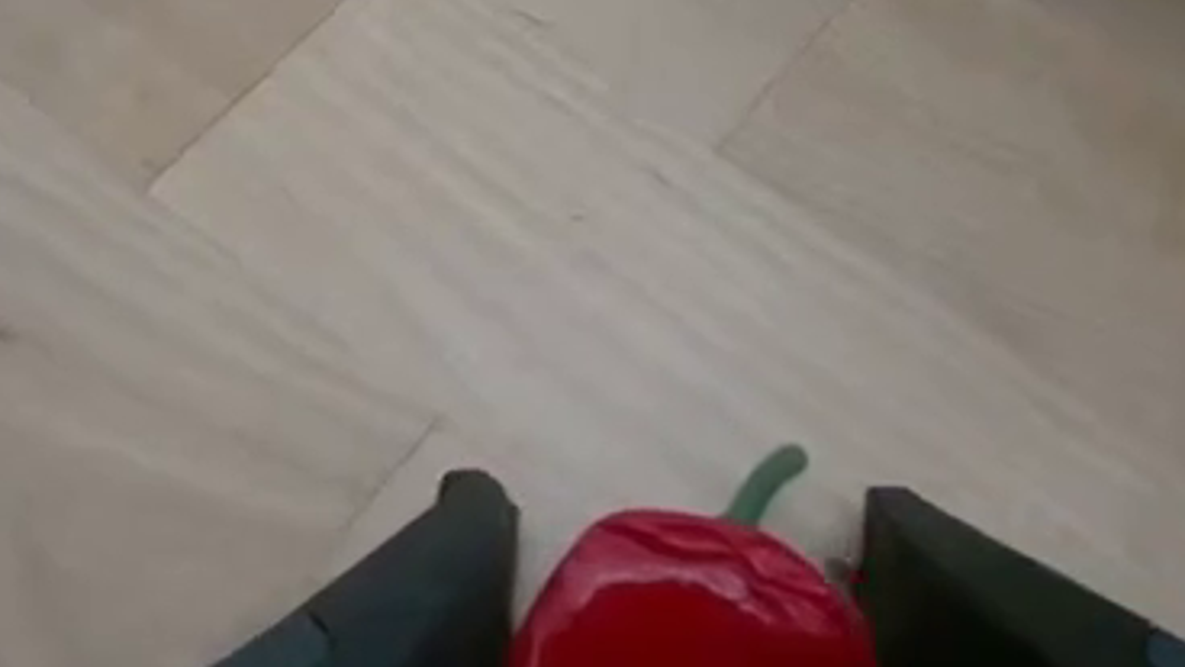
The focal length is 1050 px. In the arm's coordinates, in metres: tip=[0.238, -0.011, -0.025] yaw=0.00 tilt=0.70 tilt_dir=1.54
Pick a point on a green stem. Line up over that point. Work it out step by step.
Green stem: at (780, 465)
Going straight down, the gripper lands at: (701, 522)
Gap right in the image: about 0.008 m
Gap up in the image: about 0.006 m
Image right, in the arm's axes = (cos(yaw), sin(yaw)) = (cos(0.00), sin(0.00)) = (1.000, 0.000)
Image up, in the arm's axes = (-sin(yaw), cos(yaw)) = (0.000, 1.000)
Move = gap right * image right + gap up * image up = 0.008 * (1.000, 0.000) + 0.006 * (0.000, 1.000) = (0.008, 0.006) m
Goal = tip + move = (0.238, -0.011) + (0.008, 0.006) = (0.246, -0.005) m
Distance to move = sqrt(0.008^2 + 0.006^2) = 0.010 m
Lined up before the move (within 0.02 m)? 0.010 < 0.02, so yes
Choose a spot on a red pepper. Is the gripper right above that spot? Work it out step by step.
Red pepper: at (690, 662)
Going straight down, the gripper lands at: (701, 522)
Gap right in the image: about -0.004 m
Gap up in the image: about -0.015 m
Image right, in the arm's axes = (cos(yaw), sin(yaw)) = (cos(0.00), sin(0.00)) = (1.000, 0.000)
Image up, in the arm's axes = (-sin(yaw), cos(yaw)) = (0.000, 1.000)
Move = gap right * image right + gap up * image up = -0.004 * (1.000, 0.000) + (-0.015) * (0.000, 1.000) = (-0.004, -0.015) m
Goal = tip + move = (0.238, -0.011) + (-0.004, -0.015) = (0.234, -0.026) m
Distance to move = sqrt((-0.004)^2 + (-0.015)^2) = 0.016 m
Lined up (within 0.02 m)? 0.016 < 0.02, so yes
